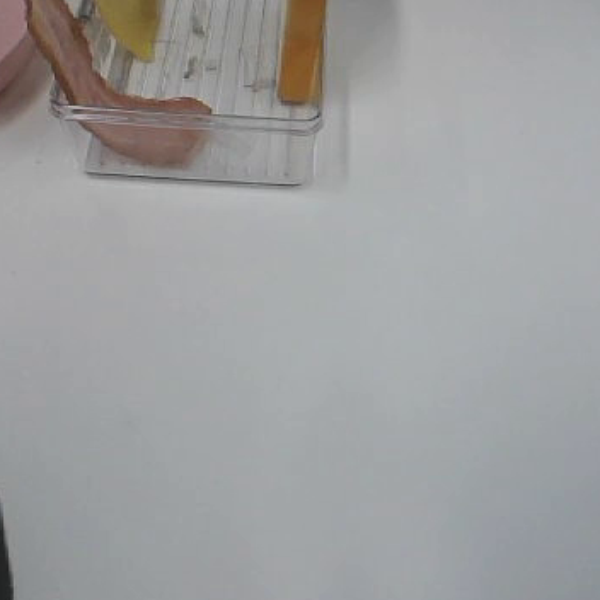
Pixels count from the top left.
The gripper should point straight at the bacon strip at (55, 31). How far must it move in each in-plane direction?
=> The horizontal and vertical correction to target the bacon strip at (55, 31) is 0.119 m left and 0.049 m up.
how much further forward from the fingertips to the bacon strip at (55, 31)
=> In the gripper's forward direction, the gap from the tips to the bacon strip at (55, 31) measures 0.332 m.
